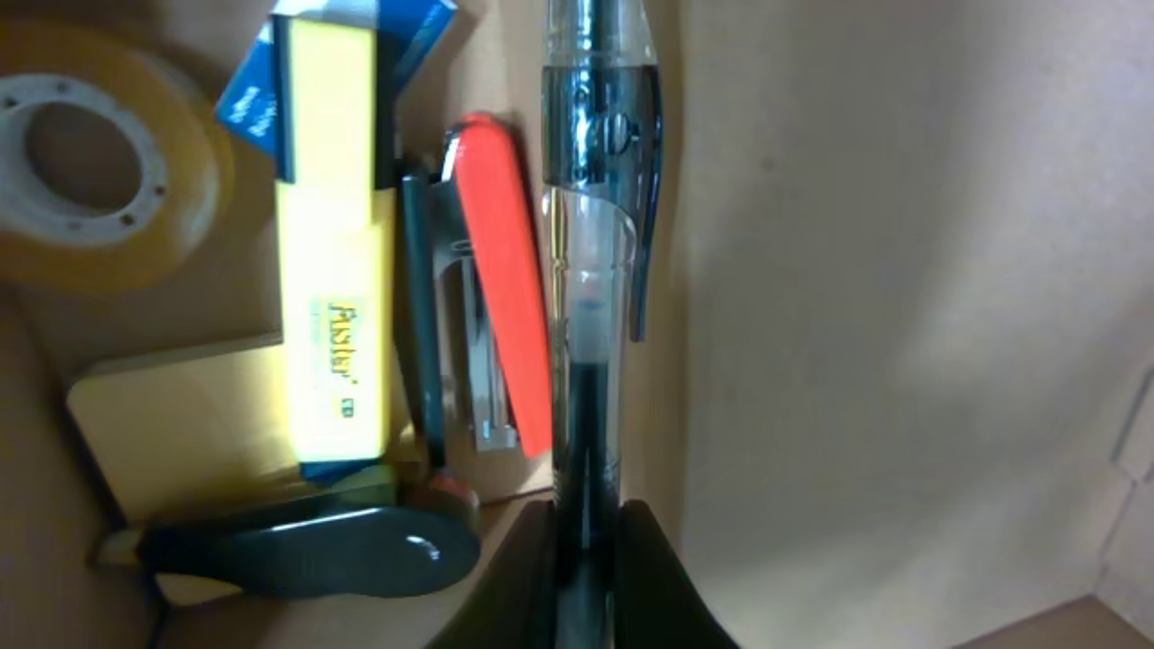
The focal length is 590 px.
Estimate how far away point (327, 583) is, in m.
0.162
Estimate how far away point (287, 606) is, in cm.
17.7
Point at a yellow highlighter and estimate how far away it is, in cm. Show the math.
Pixel: (334, 119)
Opposite edges: (281, 250), (392, 247)
Size in the image = √((392 − 281)² + (250 − 247)²) = 111 px
Physical size ≈ 2.4 cm
Distance = focal length × physical size ÷ size in the image = 590 × 2.4 ÷ 111 = 12.8 cm
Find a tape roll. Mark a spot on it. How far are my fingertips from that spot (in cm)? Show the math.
Where the fingertips would meet: at (575, 532), depth ≈ 9.5 cm
Tape roll: at (82, 249), depth ≈ 12.7 cm
Forward = object depth − fingertip depth = 12.7 − 9.5 = 3.2 cm
Right of the fingertips ≈ -10.9 cm
Down from the fingertips ≈ -5.0 cm
Distance = √(forward² + right² + down²) = √(3.2² + (-10.9)² + (-5.0)²) = 12.4 cm
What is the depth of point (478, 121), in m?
0.143
